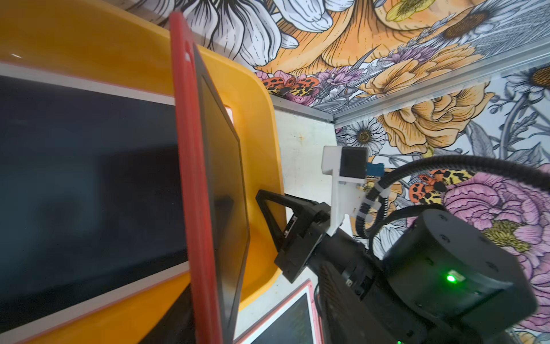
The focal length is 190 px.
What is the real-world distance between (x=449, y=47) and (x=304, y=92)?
0.277 metres

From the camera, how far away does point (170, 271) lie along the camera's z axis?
0.677 feet

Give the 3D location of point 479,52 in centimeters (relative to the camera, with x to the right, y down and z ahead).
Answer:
(43.8, -22.1, 39.9)

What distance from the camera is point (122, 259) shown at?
0.179 m

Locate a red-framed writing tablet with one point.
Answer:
(219, 166)

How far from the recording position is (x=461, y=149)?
48.5cm

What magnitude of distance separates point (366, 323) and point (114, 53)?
0.822 ft

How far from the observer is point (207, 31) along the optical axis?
0.235 meters

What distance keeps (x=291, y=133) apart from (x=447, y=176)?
43.4cm

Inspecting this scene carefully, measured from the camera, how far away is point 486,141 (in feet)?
1.492

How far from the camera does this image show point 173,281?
0.206m

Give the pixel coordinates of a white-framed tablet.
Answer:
[90, 178]

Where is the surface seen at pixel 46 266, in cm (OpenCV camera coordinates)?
(-17.0, 7.2, 14.7)

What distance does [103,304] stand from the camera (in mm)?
169

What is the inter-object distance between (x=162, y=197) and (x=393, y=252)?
9.27 inches

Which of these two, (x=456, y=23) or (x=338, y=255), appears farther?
(x=456, y=23)

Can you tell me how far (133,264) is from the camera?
0.184 m

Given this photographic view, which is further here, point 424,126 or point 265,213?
point 424,126

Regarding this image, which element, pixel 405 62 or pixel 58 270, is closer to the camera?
pixel 58 270
